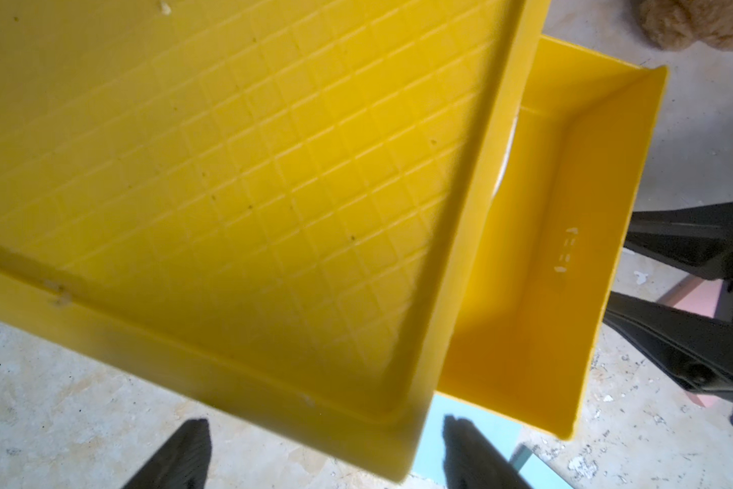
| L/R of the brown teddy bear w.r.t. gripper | right |
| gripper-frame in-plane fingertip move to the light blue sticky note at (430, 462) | right by 85 mm; down by 198 mm |
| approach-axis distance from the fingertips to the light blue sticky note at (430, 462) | 117 mm |
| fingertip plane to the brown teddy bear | 244 mm |
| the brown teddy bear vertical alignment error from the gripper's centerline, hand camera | up by 121 mm |
